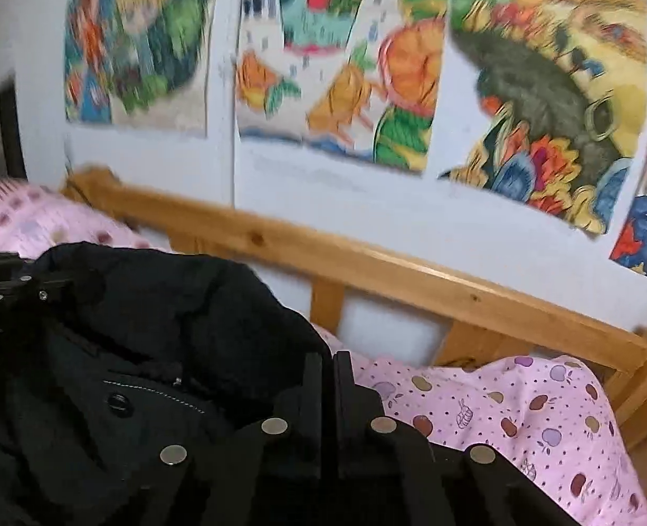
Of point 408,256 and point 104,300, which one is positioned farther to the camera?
point 408,256

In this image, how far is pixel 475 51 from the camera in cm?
27.0

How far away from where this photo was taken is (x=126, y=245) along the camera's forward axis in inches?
9.81

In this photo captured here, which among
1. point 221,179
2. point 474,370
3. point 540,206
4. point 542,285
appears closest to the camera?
point 474,370

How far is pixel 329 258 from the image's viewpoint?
1.312 feet

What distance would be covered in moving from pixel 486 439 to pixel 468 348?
21.9 cm

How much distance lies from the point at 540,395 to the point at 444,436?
0.347 ft

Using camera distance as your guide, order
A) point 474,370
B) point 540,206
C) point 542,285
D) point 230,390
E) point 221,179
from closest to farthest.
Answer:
1. point 230,390
2. point 474,370
3. point 540,206
4. point 542,285
5. point 221,179

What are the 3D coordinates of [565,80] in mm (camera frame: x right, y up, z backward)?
(269, 208, -243)

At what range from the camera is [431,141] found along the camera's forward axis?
13.63 inches

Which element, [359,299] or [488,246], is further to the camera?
[359,299]

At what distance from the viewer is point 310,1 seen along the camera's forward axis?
0.29 metres

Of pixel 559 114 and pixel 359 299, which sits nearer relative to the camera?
pixel 559 114

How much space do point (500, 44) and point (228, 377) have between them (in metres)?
0.39

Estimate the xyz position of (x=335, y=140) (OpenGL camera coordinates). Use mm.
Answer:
(15, 153, -385)

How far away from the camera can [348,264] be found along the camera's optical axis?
39.5cm

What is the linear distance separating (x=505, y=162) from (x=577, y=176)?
10.0 centimetres

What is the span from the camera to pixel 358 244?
1.270ft

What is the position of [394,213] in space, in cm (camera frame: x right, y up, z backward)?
(9.1, 6.5, -40.9)

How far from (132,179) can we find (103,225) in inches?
13.78

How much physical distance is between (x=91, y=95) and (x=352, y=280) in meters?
0.61

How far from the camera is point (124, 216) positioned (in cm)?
50.9

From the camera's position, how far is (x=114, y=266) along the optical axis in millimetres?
144
